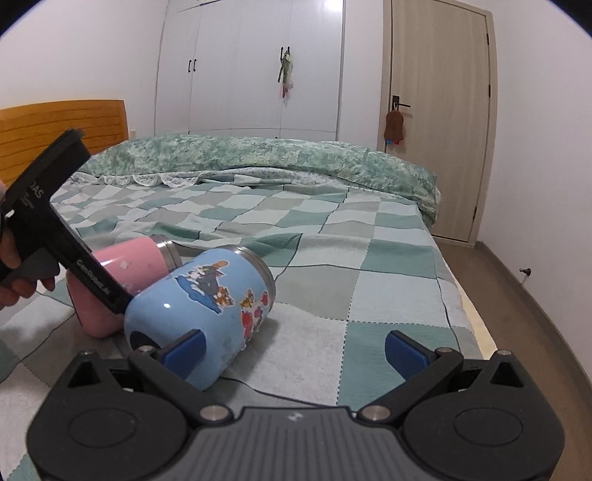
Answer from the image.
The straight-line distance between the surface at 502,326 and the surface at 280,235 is 1298 mm.
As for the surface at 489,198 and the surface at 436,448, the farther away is the surface at 489,198.
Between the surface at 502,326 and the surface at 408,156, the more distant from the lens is the surface at 408,156.
